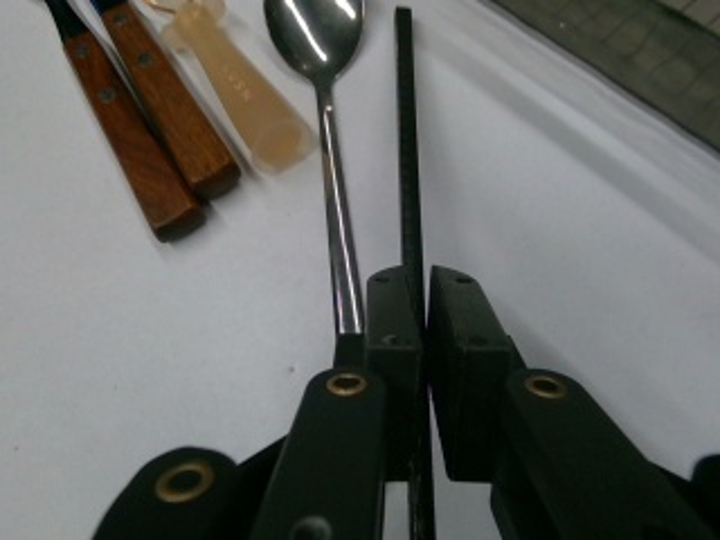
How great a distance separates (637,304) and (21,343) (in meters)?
0.176

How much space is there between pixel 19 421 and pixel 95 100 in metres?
0.106

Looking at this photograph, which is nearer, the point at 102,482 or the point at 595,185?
the point at 102,482

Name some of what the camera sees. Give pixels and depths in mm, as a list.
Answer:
- thin black chopstick (406, 136): 154 mm
- metal spoon (316, 34): 173 mm

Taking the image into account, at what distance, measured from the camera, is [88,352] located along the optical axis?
0.141 metres

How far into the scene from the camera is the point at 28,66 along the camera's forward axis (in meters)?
0.193

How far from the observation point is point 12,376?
5.54 inches

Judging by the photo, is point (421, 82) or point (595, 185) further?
point (421, 82)

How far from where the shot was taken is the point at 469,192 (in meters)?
0.150

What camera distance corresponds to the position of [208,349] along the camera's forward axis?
0.138 metres

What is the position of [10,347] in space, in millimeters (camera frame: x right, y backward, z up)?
(-103, -144, -23)

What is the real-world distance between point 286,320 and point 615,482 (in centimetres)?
10.1

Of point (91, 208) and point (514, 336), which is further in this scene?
point (91, 208)

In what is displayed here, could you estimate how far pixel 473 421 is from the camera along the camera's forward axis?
0.073m

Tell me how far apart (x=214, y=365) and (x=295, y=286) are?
0.103 feet

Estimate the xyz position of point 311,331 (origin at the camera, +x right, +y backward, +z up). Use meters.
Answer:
(-0.014, -0.138, -0.017)

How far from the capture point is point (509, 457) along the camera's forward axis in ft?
0.219

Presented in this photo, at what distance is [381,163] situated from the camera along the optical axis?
0.521 feet
